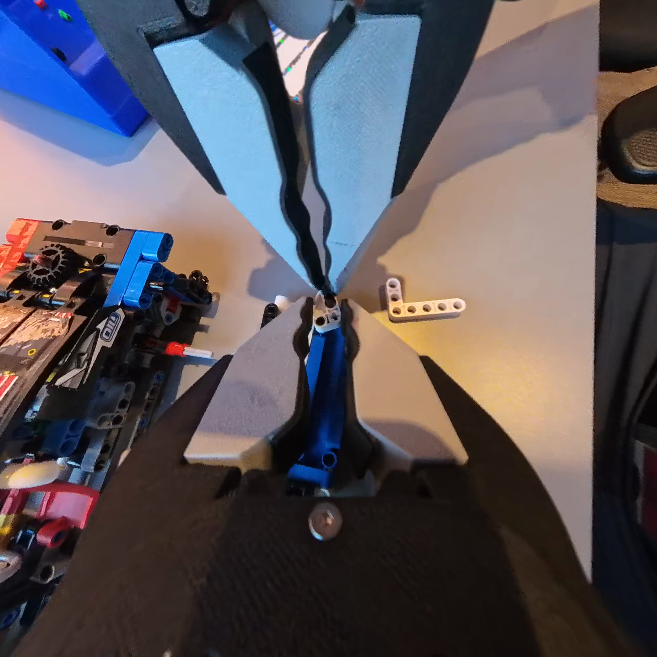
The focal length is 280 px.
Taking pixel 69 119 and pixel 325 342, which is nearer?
pixel 325 342

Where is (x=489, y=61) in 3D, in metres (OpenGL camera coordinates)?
(0.118, 0.197, -0.203)

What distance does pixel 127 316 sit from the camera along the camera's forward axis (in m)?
0.122

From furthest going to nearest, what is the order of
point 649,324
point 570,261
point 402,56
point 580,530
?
point 649,324, point 570,261, point 580,530, point 402,56

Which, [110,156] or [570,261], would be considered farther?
[110,156]

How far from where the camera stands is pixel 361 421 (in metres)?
0.072

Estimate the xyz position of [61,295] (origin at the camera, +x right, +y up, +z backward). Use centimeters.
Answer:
(-11.4, 1.4, -11.8)

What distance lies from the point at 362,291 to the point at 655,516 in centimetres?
21.6

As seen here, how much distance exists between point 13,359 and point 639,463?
33.0 cm

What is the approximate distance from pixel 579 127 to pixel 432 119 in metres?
0.189

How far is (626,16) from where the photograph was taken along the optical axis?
435 mm

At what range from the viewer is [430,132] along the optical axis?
2.90 inches

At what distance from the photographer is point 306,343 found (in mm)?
107

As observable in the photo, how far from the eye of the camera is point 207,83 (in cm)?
7.1

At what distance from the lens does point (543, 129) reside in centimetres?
18.1

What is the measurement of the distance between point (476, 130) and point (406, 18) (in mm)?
170

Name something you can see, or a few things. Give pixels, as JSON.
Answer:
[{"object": "brownish carpeted floor", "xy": [622, 92]}]

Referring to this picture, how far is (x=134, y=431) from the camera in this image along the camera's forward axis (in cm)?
14.2
